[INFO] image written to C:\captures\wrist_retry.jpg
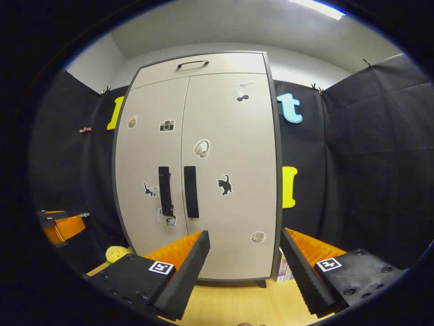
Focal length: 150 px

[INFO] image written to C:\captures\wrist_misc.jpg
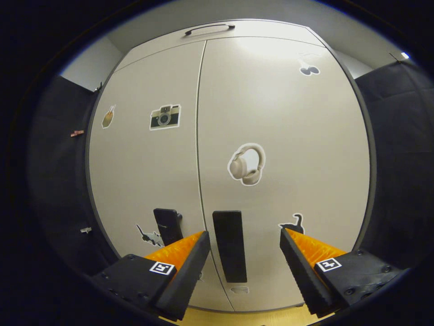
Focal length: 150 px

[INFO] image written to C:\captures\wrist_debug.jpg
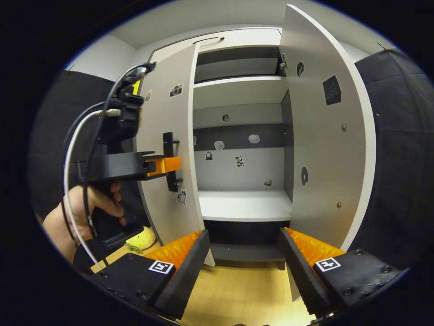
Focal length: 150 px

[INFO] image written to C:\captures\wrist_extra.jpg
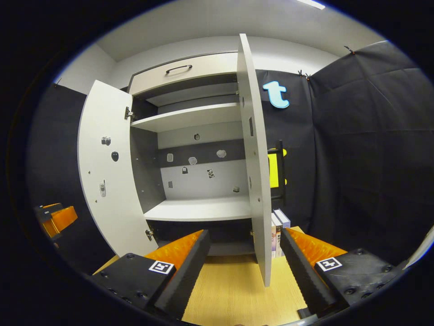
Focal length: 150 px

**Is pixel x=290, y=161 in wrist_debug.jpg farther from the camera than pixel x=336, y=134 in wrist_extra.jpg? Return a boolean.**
false

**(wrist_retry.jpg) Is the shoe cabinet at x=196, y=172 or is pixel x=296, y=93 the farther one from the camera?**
pixel x=296, y=93

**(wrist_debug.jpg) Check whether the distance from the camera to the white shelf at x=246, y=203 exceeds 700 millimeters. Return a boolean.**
false

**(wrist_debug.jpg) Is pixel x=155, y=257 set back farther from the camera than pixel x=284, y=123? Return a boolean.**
false

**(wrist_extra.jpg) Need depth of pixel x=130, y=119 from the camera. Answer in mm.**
592 millimeters

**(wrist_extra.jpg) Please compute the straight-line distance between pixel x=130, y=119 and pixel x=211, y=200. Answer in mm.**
645 millimeters

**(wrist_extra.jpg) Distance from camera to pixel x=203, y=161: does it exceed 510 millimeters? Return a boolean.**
true

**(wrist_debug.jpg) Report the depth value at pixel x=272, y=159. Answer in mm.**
647 millimeters

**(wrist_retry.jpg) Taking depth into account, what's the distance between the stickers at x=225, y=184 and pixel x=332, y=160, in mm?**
879 millimeters

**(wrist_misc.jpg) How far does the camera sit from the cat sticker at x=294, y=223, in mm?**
150 millimeters

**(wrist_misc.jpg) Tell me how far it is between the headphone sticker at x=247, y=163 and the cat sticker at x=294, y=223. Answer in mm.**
109 millimeters

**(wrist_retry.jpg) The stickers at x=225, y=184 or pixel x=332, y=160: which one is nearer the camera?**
the stickers at x=225, y=184

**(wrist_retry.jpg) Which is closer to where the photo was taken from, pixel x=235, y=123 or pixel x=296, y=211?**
pixel x=235, y=123

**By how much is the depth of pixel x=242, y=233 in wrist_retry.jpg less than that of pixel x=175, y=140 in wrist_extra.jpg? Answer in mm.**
499 millimeters

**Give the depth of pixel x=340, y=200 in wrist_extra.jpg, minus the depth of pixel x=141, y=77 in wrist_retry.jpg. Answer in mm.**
295 millimeters

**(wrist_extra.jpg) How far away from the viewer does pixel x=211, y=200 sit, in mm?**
781 millimeters

